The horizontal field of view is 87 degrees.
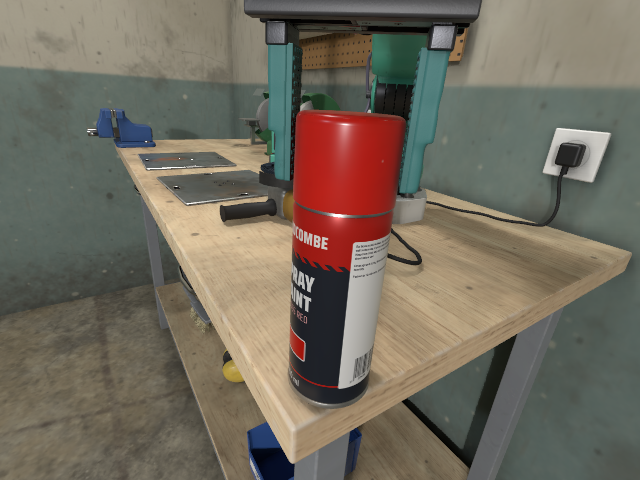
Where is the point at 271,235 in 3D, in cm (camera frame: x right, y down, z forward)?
(-7.8, -0.7, 54.2)

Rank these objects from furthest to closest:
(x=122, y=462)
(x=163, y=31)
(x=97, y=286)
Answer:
(x=97, y=286) → (x=163, y=31) → (x=122, y=462)

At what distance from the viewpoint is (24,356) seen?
1467mm

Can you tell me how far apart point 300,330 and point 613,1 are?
2.363ft

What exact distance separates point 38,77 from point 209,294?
173.4cm

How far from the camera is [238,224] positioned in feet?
1.898

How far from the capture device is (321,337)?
0.221m

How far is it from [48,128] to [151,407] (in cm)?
132.5

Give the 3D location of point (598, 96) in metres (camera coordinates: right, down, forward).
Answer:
(0.472, -0.243, 0.572)

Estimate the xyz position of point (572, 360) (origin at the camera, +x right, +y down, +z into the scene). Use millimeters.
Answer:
(504, 241, 675)

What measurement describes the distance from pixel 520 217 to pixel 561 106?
21.9 centimetres

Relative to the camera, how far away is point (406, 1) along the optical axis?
0.152 meters

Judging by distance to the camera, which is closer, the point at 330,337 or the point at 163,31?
the point at 330,337

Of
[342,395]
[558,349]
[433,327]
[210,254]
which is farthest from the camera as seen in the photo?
[558,349]

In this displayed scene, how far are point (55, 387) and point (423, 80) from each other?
172.1 cm

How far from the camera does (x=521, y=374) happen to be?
671 mm

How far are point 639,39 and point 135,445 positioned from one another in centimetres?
161.2

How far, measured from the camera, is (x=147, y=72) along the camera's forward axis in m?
1.679

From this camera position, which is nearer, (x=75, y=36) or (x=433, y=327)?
(x=433, y=327)

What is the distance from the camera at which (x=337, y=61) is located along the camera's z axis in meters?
1.088

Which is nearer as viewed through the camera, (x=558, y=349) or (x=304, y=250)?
(x=304, y=250)

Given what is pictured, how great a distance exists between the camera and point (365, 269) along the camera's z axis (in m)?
0.204

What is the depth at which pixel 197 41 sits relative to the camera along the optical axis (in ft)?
5.733
